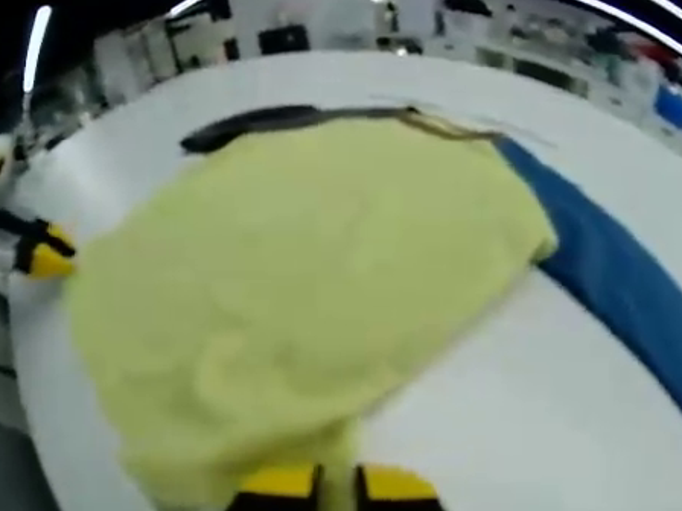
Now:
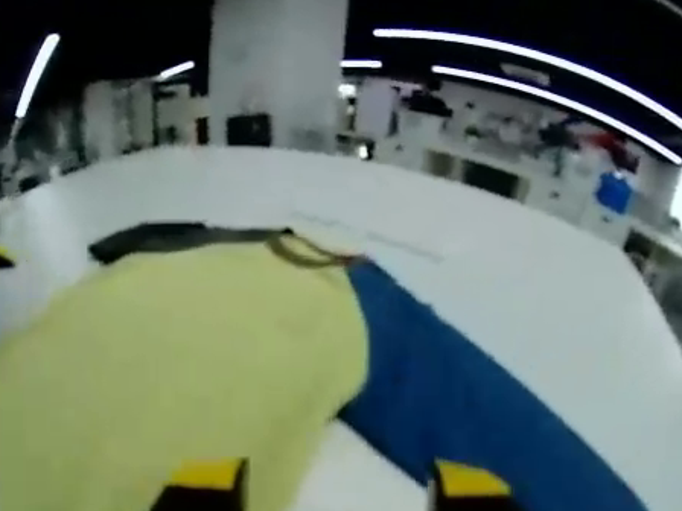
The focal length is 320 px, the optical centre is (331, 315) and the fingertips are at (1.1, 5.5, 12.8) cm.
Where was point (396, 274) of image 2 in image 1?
[537, 154]
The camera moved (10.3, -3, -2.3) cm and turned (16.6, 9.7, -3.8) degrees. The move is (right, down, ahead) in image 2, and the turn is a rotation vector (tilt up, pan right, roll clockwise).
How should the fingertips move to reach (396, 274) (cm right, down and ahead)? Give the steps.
Match in image 1: (537, 154)
Lens distortion: too large to triangulate
Depth ≈ 36.2 cm
Right of the camera ≈ 7.6 cm
Down from the camera ≈ -4.7 cm
Offset = (right, down, depth) - fingertips = (7.6, -4.7, 36.2) - (1.1, 5.5, 12.8) = (6.5, -10.2, 23.4) cm
Is that point where the fingertips would close? no
